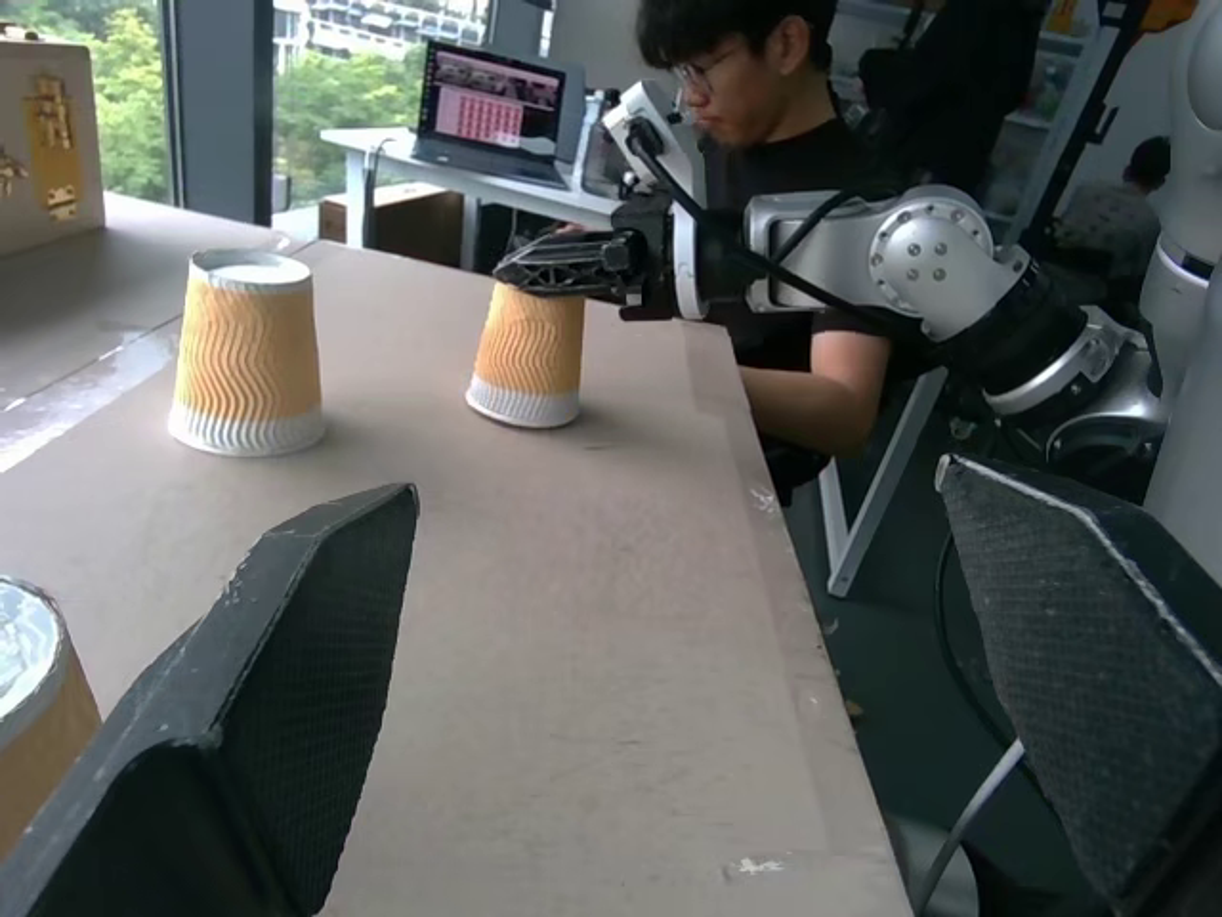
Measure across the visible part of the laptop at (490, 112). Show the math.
Real size ≈ 27.0 cm
Endpoints: (423, 99), (559, 127)
Size in the image = √((559 − 423)² + (127 − 99)²) = 139 px
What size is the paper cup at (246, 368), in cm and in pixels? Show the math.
Real size ≈ 10.1 cm
Endpoints: (246, 251), (246, 455)
Size in the image = 455 − 251 = 204 px
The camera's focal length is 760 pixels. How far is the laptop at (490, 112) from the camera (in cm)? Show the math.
Depth = focal length × real size / size in the image = 760 × 27.0 / 139 = 147.6 cm
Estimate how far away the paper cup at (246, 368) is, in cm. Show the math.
Depth = focal length × real size / size in the image = 760 × 10.1 / 204 = 37.6 cm
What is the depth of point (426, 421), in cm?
43.3
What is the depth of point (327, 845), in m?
0.071
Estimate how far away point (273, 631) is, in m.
0.064
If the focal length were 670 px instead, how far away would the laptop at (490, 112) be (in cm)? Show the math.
Depth = focal length × real size / size in the image = 670 × 27.0 / 139 = 130.1 cm
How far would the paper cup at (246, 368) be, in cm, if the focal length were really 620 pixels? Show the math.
Depth = focal length × real size / size in the image = 620 × 10.1 / 204 = 30.7 cm
